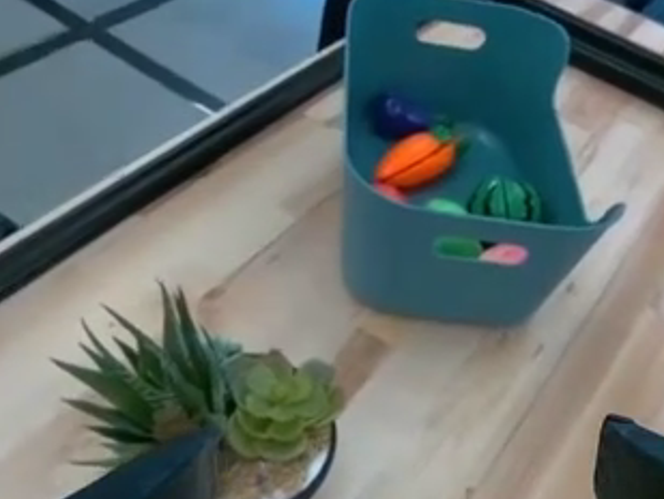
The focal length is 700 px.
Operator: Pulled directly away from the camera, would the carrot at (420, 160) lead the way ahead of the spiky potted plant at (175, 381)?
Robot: Yes.
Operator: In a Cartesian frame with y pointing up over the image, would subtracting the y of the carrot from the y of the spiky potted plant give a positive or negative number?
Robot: Negative.
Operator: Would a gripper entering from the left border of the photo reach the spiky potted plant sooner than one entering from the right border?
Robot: Yes.
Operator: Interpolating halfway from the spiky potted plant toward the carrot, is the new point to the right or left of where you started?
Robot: Right.
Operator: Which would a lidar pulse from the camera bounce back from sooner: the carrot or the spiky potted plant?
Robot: The spiky potted plant.
